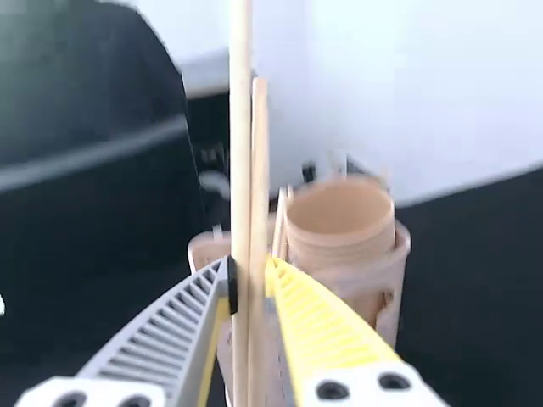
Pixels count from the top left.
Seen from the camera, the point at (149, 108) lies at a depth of 0.591 m.
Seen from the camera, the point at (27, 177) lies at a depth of 0.439 m.
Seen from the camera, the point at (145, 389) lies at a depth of 0.070 m.
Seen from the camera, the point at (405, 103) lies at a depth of 1.134 m.
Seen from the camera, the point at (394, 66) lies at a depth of 1.129 m.
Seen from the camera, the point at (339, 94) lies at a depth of 1.485 m.
